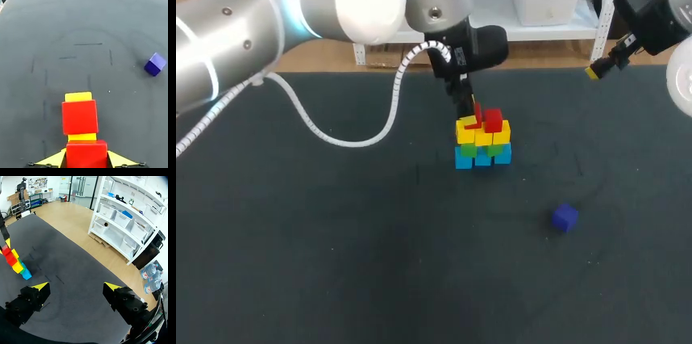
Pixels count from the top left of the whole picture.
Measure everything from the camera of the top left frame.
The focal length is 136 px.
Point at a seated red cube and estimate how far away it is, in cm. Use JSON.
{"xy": [80, 117], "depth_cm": 11.8}
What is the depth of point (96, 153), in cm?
10.4
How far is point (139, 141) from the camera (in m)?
0.222
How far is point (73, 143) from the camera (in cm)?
10.9
